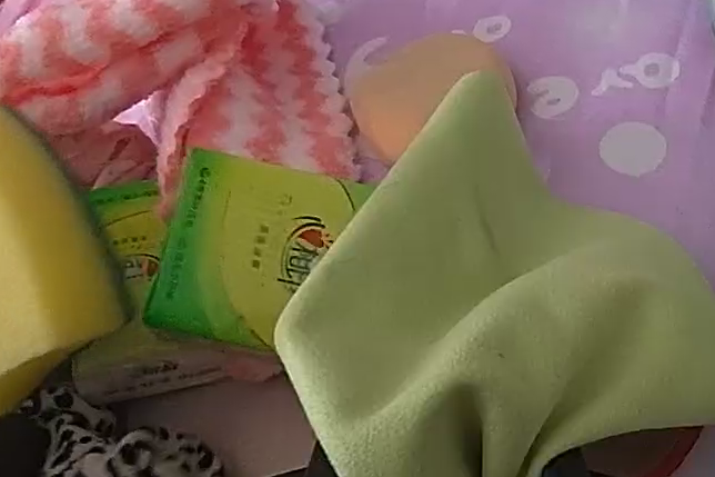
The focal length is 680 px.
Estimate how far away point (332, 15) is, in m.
0.253
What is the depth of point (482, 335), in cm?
10.8
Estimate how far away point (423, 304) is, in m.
0.126
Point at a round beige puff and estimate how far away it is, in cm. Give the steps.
Position in the image: (392, 100)
Opposite edges: (356, 124), (499, 55)
Apparent size = sqrt((499 - 356)^2 + (124 - 55)^2) = 159 px
True size: about 4.8 cm
Depth = focal length * true size / apparent size = 680 * 4.8 / 159 = 20.5 cm
